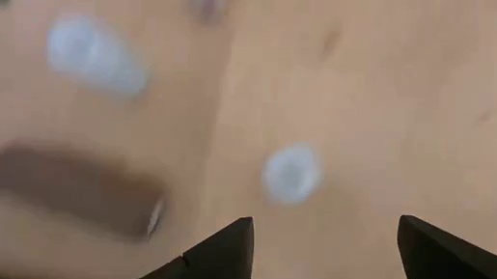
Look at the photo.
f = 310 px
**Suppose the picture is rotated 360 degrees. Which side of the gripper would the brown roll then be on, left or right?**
left

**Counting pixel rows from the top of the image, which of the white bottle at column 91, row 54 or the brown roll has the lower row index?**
the white bottle

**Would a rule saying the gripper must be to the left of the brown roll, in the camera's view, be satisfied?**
no

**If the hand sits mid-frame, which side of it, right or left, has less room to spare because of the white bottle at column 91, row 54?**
left

